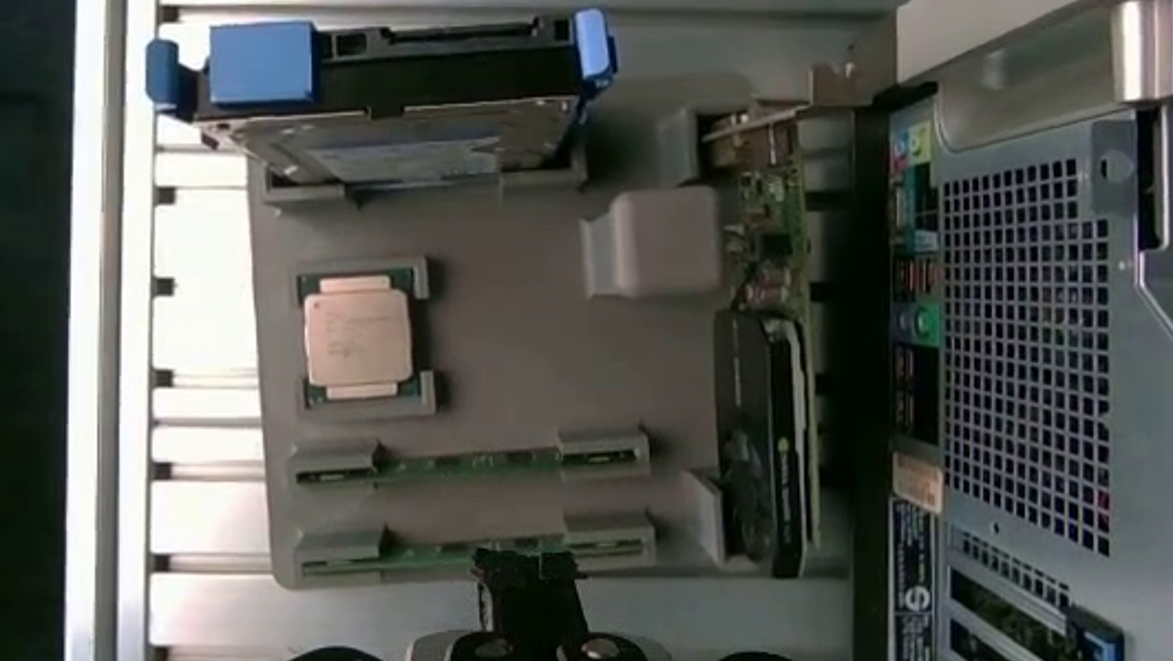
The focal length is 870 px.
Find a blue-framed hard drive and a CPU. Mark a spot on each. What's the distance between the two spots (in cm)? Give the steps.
Blue-framed hard drive: at (376, 91), depth ≈ 22.3 cm
CPU: at (363, 339), depth ≈ 35.5 cm
Difference across the image ≈ 7.9 cm
Depth difference = 35.5 - 22.3 = 13.2 cm
Distance = sqrt(difference across the image^2 + depth difference^2) = sqrt(7.9^2 + 13.2^2) = 15.4 cm
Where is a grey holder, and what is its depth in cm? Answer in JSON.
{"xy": [506, 348], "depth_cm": 36.8}
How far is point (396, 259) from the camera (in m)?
0.360
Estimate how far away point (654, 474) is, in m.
0.365
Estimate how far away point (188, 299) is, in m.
0.379
